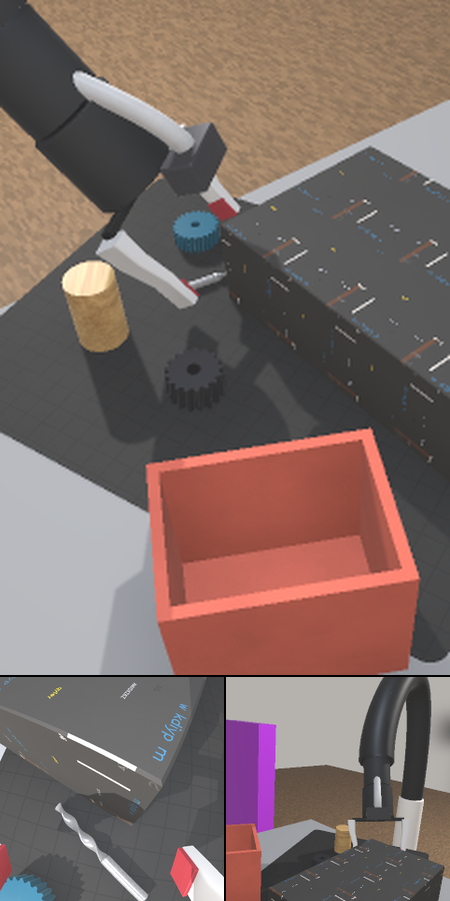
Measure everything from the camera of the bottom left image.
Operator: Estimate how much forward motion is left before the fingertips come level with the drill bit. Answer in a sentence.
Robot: Measured along the approach axis, the fingertips are short of the drill bit by 14 mm.
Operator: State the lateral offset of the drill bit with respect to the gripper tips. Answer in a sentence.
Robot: To line the gripper up with the drill bit, it needs to move 7 mm to the right.
